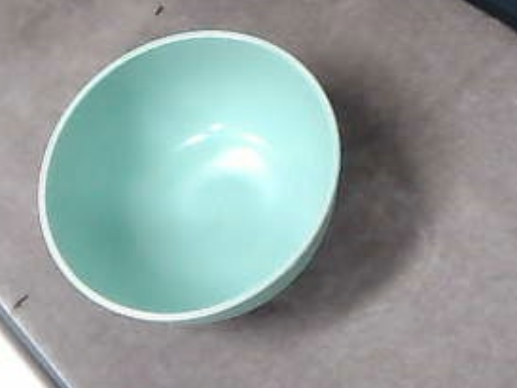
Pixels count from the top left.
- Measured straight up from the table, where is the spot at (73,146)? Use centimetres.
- 5.0cm
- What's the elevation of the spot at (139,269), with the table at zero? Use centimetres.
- 2.0cm
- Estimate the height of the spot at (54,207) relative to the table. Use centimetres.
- 5.3cm
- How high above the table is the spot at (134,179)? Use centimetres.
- 1.9cm
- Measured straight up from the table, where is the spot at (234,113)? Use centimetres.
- 1.9cm
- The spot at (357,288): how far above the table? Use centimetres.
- 0.0cm
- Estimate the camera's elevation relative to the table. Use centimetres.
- 33.3cm
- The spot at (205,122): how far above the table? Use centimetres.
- 1.7cm
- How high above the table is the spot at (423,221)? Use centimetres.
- 0.0cm
